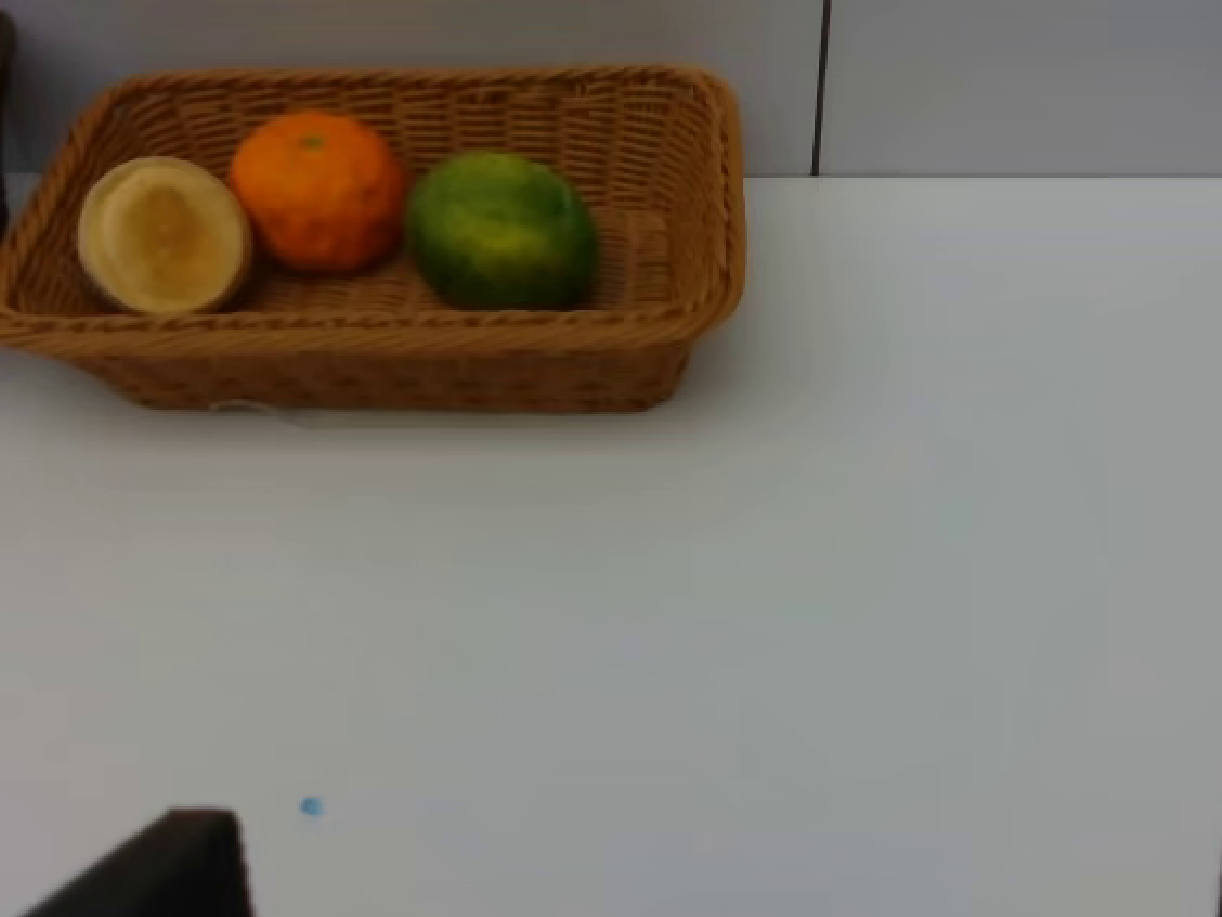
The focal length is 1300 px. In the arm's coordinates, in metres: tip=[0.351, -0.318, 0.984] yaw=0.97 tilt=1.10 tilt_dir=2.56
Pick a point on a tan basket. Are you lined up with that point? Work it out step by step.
Tan basket: at (391, 358)
Spot straight below the gripper: below the image
Gap right in the image: about -0.125 m
Gap up in the image: about 0.323 m
Image right, in the arm's axes = (cos(yaw), sin(yaw)) = (cos(0.97), sin(0.97)) = (0.565, 0.825)
Image up, in the arm's axes = (-sin(yaw), cos(yaw)) = (-0.825, 0.565)
Move = gap right * image right + gap up * image up = -0.125 * (0.565, 0.825) + 0.323 * (-0.825, 0.565) = (-0.337, 0.079) m
New position = tip + move = (0.351, -0.318) + (-0.337, 0.079) = (0.014, -0.239) m
Length of the move = sqrt((-0.337)^2 + 0.079^2) = 0.346 m
Lined up (within 0.02 m)? 0.346 >= 0.02, so no
